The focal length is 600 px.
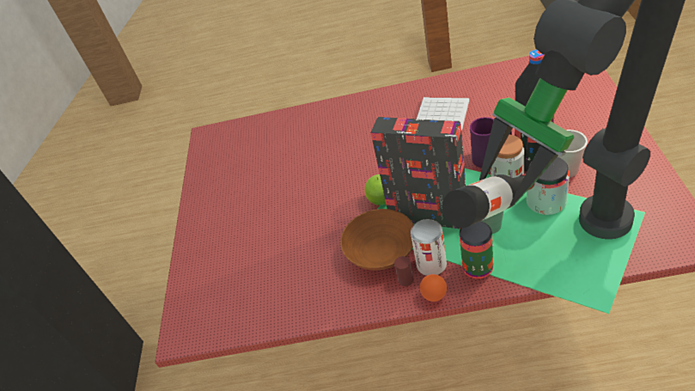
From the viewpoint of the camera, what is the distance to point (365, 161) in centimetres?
163.2

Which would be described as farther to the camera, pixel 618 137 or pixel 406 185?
pixel 406 185

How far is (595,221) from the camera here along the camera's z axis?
4.262 ft

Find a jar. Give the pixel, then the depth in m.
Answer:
(550, 189), 1.316 m

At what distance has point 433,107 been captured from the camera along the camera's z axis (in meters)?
1.701

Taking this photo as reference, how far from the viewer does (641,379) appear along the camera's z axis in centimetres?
201.8

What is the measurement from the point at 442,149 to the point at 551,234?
331 millimetres

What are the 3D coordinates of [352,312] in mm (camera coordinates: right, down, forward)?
(11, 253, 1303)

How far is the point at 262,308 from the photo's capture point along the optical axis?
135.8 cm

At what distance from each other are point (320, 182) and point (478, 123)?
1.428 ft

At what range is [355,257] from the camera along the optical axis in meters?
1.383

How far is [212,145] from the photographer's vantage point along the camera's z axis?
71.35 inches

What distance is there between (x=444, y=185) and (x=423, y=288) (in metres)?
0.228

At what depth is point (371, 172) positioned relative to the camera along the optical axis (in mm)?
1597

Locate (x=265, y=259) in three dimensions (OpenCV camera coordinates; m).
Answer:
(-0.197, 0.156, 1.456)

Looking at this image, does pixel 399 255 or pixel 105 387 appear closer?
pixel 399 255

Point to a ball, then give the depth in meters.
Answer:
(433,288), 1.245 meters

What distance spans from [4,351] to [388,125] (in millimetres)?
1569

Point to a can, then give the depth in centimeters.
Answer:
(477,250), 122.3 centimeters

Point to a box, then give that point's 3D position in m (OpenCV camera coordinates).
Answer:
(418,165), at (0.152, -0.064, 1.291)

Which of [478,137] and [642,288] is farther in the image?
[642,288]
